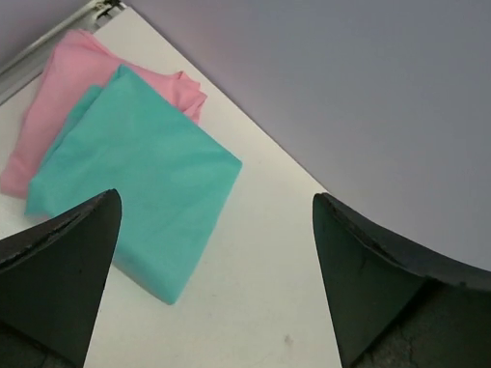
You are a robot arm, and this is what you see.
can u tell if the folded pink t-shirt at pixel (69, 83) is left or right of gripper left
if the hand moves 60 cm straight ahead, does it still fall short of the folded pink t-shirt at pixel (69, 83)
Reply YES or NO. NO
